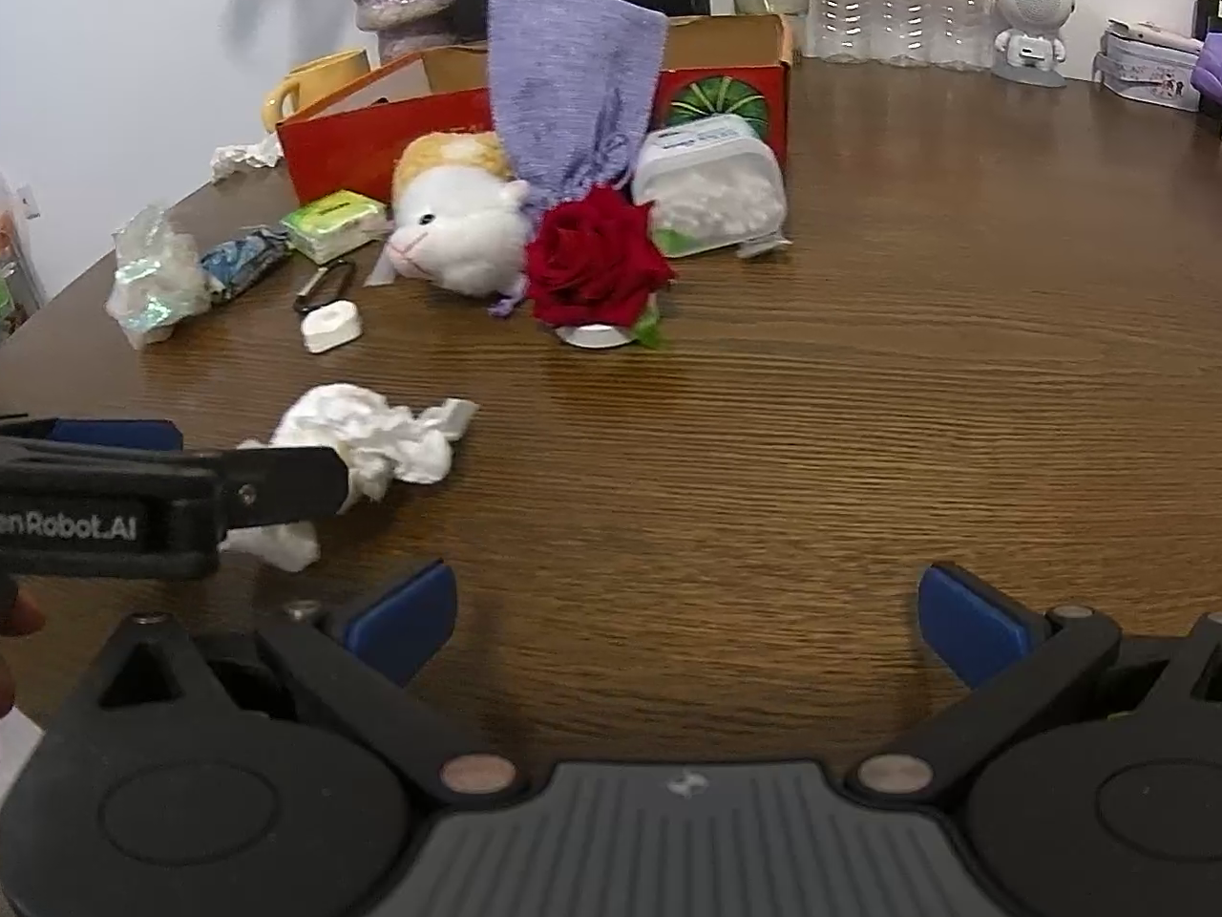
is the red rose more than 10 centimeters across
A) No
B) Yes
A
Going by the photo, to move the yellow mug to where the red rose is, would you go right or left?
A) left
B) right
B
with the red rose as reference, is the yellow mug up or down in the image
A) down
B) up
B
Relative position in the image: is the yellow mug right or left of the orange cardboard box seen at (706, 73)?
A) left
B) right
A
